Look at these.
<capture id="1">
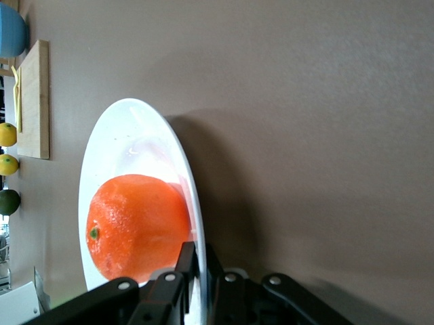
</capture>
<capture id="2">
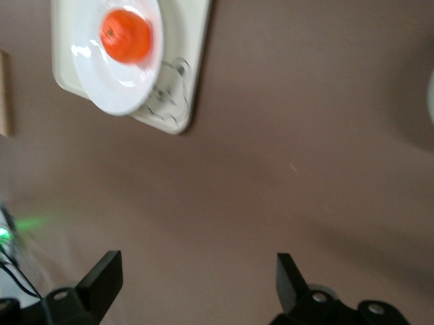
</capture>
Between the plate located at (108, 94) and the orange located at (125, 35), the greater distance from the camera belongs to the plate.
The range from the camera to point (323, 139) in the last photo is 12.1 inches.
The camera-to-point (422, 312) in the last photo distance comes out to 11.4 inches.
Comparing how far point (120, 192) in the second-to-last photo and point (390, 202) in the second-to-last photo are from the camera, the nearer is point (390, 202) in the second-to-last photo.
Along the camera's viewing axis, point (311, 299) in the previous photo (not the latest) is 4.0 inches out.
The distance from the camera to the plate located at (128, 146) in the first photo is 9.3 inches.
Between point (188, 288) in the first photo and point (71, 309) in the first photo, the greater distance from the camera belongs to point (188, 288) in the first photo.
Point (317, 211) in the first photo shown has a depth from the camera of 5.1 inches.
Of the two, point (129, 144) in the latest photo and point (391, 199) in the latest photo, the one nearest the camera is point (391, 199) in the latest photo.
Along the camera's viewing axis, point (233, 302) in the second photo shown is 17.2 inches out.
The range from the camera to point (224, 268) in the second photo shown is 17.0 inches.
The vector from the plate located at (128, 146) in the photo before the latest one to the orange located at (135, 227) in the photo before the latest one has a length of 4.1 inches.
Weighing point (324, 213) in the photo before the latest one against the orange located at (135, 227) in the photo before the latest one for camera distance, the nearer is point (324, 213) in the photo before the latest one.
